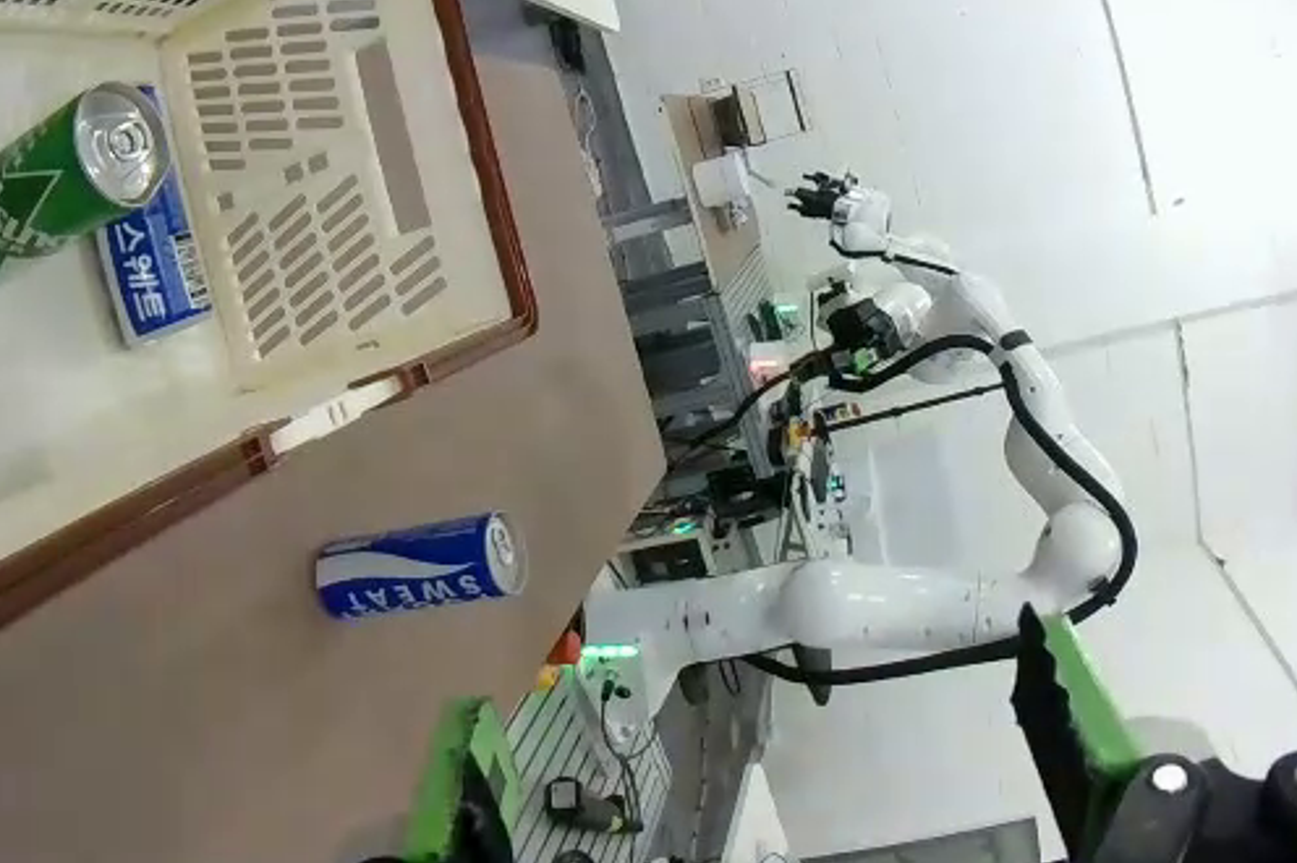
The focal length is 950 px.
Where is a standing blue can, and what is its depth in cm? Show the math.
Location: (419, 568)
Opposite edges: (413, 529), (424, 604)
Span in the image = sqrt((424 - 413)^2 + (604 - 529)^2) = 76 px
True span ≈ 4.7 cm
Depth = focal length * true span / span in the image = 950 * 4.7 / 76 = 58.8 cm
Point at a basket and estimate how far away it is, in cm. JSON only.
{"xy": [315, 158], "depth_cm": 49.4}
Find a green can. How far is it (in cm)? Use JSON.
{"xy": [50, 184], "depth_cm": 28.2}
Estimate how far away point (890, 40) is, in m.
3.795
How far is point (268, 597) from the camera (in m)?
0.520
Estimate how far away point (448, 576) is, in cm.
54.3
